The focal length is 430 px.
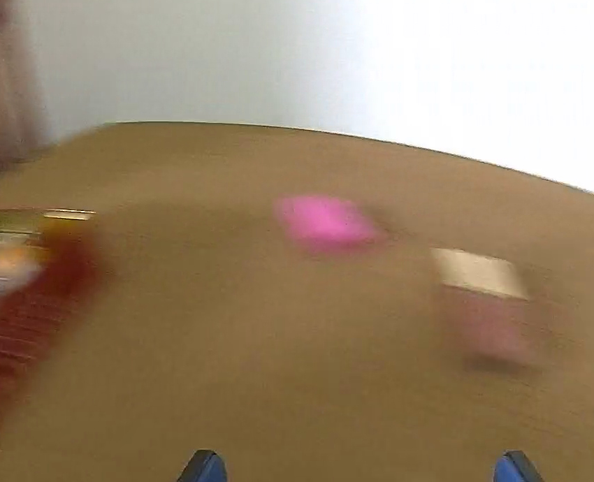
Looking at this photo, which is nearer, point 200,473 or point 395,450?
point 200,473

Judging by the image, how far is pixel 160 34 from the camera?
56.5 centimetres

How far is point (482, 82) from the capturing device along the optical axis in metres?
0.39

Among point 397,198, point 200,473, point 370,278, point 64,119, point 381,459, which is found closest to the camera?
point 200,473

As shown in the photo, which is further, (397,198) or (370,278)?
(397,198)

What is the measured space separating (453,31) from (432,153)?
0.14m

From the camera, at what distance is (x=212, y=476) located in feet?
0.31

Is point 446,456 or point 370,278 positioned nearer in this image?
point 446,456

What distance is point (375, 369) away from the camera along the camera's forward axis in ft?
0.73

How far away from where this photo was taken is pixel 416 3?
38.5 centimetres

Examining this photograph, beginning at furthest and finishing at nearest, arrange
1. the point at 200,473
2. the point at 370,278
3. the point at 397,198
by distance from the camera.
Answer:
1. the point at 397,198
2. the point at 370,278
3. the point at 200,473

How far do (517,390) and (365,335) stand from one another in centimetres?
9.8

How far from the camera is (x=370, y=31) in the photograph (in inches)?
16.86

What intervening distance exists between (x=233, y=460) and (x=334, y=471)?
47mm

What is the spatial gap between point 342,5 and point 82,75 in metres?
0.51

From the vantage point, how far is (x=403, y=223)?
1.101 ft

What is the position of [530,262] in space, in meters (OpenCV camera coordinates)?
(0.189, 0.010, 0.317)

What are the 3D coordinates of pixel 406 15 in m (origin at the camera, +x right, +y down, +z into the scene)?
(0.101, -0.244, 0.398)

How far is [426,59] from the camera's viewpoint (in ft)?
1.35

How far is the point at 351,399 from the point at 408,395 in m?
0.03

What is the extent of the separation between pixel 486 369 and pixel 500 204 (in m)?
0.21

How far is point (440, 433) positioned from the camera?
0.19 metres

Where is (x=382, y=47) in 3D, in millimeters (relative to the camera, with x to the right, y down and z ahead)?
(83, -215, 429)
